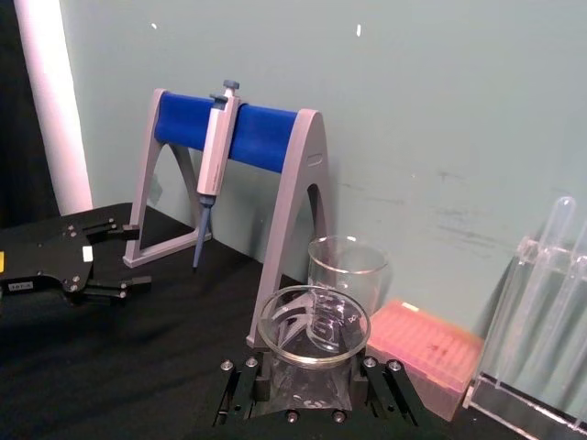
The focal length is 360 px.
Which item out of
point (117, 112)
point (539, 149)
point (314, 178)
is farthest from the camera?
point (117, 112)

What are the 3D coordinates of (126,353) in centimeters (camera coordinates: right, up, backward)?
(-18.7, -15.1, -40.6)

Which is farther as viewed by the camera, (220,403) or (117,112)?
(117,112)

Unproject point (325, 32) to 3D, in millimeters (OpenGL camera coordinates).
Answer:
(41, 229, -437)

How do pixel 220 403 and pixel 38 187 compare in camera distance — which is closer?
pixel 220 403

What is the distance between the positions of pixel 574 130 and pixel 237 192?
1.511 ft

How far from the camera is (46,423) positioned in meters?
0.322

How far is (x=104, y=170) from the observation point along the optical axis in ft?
3.111

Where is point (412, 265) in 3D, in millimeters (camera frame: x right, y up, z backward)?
(148, -55, -441)

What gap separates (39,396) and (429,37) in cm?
52.5

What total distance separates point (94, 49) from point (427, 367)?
35.98 inches

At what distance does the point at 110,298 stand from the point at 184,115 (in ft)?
0.886

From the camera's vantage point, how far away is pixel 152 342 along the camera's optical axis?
42.6cm

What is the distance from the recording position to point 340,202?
48.6 cm

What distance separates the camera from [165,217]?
77.2 centimetres

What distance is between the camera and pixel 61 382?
36.3cm

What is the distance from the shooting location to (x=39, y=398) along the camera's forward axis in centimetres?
34.5

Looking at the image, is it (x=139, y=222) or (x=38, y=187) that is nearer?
(x=139, y=222)

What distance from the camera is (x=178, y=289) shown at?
1.734ft

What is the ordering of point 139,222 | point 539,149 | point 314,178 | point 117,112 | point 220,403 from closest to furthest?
point 220,403, point 539,149, point 314,178, point 139,222, point 117,112

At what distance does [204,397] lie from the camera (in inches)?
14.18

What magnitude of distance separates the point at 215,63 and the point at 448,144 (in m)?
0.385

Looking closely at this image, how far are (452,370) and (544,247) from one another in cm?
14.3
